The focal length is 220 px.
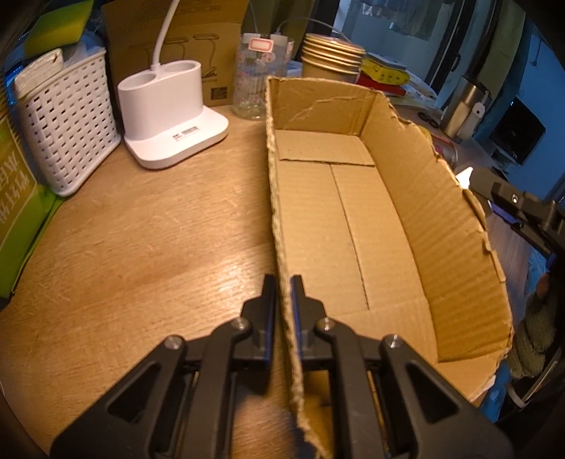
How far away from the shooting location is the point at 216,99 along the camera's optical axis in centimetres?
23.9

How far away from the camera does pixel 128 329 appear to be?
0.098 m

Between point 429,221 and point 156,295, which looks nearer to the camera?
point 156,295

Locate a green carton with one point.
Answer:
[14, 198]

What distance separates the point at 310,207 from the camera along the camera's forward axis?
0.562ft

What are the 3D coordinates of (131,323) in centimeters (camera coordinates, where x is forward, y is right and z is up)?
(10.1, -9.2, -5.9)

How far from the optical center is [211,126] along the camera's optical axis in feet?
0.645

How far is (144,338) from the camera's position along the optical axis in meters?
0.098

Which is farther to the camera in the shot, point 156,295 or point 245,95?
point 245,95

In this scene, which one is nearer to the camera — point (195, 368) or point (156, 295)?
point (195, 368)

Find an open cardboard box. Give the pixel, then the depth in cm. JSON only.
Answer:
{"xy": [353, 226], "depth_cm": 16.5}

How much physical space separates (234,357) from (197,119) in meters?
0.223

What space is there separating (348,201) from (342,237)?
37 millimetres

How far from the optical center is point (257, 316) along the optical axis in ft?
0.281

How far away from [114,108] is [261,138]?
19.6 centimetres

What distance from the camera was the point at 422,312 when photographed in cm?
12.9

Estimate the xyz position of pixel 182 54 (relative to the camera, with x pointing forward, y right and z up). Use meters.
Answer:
(0.168, -0.112, 0.197)

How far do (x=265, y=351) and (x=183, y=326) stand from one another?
6.6cm

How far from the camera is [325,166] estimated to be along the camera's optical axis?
0.654ft
